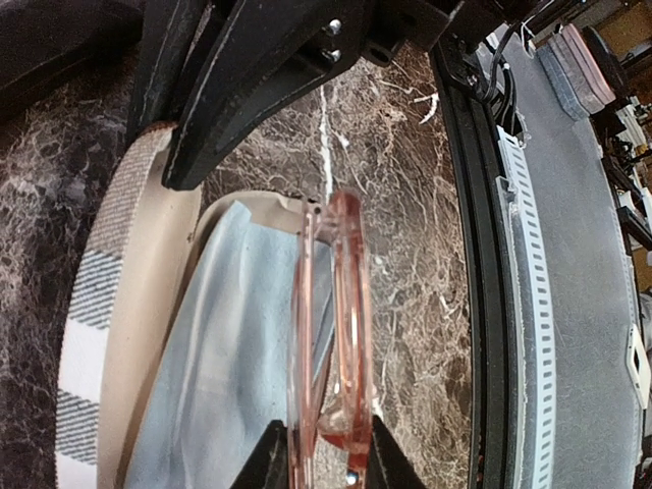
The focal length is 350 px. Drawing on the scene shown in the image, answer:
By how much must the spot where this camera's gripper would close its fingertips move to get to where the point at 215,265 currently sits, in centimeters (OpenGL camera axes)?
(-4.4, 4.6, -4.6)

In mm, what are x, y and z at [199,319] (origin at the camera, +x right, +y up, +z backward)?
(-48, -30, -135)

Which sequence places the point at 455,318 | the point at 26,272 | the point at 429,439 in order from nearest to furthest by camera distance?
the point at 26,272
the point at 429,439
the point at 455,318

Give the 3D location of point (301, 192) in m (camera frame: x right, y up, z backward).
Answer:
(-0.009, 0.030, -0.191)

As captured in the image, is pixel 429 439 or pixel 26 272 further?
pixel 429 439

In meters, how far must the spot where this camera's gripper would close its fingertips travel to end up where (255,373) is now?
0.055

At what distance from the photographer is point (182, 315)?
0.422 ft

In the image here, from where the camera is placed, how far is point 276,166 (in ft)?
0.618

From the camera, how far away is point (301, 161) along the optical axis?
0.645ft

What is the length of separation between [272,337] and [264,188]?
78 mm

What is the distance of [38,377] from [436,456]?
0.219 metres

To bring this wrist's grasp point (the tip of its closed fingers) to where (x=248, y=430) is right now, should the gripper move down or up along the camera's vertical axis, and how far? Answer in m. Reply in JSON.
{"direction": "down", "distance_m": 0.024}

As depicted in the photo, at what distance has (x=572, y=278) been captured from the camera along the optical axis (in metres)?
0.315

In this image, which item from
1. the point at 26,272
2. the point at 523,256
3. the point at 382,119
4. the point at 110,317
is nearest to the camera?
the point at 110,317

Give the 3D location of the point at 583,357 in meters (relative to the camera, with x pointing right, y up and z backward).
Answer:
(0.288, -0.120, -0.291)

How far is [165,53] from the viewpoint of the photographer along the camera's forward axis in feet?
0.243

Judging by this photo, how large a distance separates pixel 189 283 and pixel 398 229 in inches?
5.28

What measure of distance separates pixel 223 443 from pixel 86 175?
0.137m

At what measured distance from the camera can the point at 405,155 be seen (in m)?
0.239

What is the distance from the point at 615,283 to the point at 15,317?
0.651 metres

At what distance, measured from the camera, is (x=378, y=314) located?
0.628ft

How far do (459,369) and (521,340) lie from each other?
0.079 meters

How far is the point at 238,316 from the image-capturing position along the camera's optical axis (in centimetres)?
14.3

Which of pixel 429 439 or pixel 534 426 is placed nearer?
pixel 429 439

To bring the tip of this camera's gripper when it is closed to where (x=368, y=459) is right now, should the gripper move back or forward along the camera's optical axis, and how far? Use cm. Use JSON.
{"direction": "back", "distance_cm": 2.4}

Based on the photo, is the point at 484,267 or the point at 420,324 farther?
the point at 484,267

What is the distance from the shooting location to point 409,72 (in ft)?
0.909
